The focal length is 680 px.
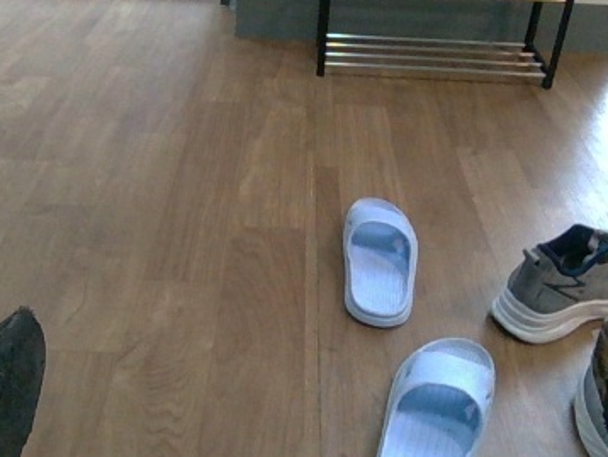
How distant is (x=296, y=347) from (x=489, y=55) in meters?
1.03

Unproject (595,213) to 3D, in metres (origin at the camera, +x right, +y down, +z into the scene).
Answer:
(0.433, -0.024, 1.045)

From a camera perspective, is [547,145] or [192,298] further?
[547,145]

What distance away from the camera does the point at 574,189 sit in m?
1.10

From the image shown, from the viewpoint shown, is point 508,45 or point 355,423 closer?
point 355,423

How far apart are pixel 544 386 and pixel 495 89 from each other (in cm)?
81.7

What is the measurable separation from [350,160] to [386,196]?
118 millimetres

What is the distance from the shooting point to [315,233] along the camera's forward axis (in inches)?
38.15

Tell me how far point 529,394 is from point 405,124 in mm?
630

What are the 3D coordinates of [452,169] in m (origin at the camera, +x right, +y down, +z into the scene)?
(0.244, -0.100, 1.139)

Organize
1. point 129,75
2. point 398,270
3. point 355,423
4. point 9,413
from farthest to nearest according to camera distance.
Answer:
1. point 129,75
2. point 398,270
3. point 355,423
4. point 9,413

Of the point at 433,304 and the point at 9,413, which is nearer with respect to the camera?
the point at 9,413

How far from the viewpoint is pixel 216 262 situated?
2.967ft

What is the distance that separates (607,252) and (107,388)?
1.981ft

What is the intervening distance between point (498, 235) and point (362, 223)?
21.0 cm

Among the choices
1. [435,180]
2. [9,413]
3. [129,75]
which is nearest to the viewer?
[9,413]

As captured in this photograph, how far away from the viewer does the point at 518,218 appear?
102.7cm

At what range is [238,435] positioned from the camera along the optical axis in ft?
2.26

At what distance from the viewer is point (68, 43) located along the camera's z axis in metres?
1.57

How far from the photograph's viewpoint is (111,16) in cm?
174.4

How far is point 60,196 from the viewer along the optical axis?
102.1cm

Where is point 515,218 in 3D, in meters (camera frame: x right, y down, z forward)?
(0.310, -0.016, 1.027)

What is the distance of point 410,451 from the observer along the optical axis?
0.67 m
